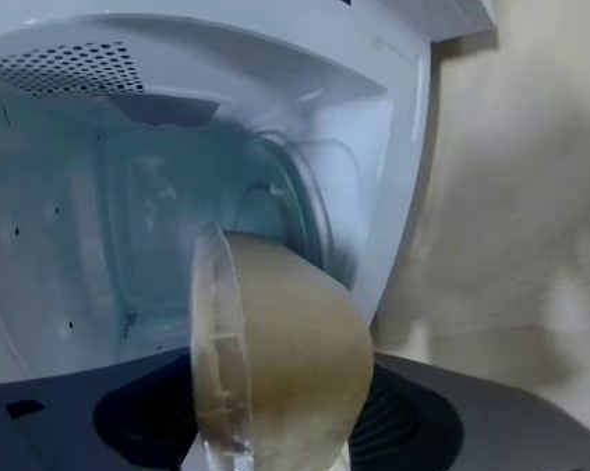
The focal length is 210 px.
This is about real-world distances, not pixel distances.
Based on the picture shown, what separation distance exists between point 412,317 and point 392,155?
4.07 inches

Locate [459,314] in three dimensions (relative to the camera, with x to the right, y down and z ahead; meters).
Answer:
(0.096, 0.044, 0.103)

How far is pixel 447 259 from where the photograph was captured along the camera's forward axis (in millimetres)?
109

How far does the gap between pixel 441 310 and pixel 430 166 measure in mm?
85

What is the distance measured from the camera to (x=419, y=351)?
126mm

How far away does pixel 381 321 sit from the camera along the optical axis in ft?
0.485

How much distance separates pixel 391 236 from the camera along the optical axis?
111 millimetres

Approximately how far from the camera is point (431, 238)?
11.6 centimetres

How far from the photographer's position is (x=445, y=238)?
0.357 ft

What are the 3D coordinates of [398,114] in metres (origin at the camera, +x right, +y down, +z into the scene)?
(0.047, -0.054, 0.084)

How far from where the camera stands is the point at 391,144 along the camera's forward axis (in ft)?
0.290

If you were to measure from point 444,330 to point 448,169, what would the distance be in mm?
94

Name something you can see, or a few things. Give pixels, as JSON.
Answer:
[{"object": "microwave", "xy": [166, 70]}, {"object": "food container", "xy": [288, 361]}]

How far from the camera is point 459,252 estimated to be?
10.3 centimetres

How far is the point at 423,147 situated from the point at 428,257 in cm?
6.5
